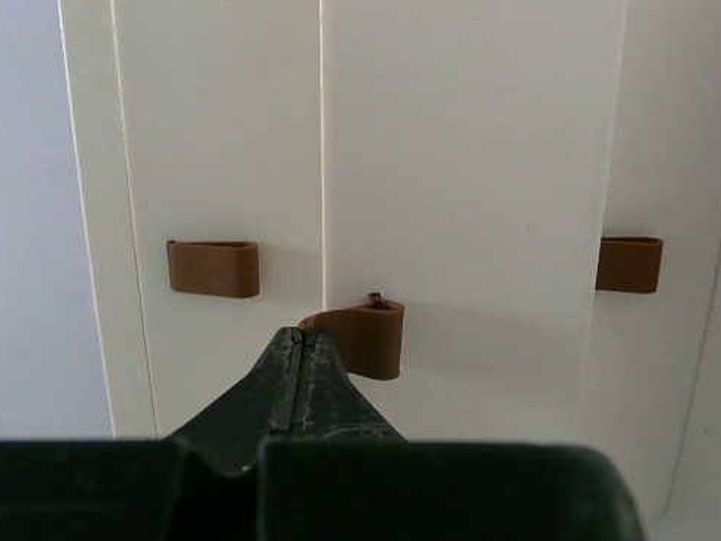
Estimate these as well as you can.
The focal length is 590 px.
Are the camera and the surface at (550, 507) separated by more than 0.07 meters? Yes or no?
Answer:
No
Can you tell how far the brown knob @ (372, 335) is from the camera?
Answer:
Around 0.175 meters
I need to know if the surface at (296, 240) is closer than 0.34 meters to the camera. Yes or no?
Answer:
Yes
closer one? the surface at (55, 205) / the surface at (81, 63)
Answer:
The surface at (81, 63)
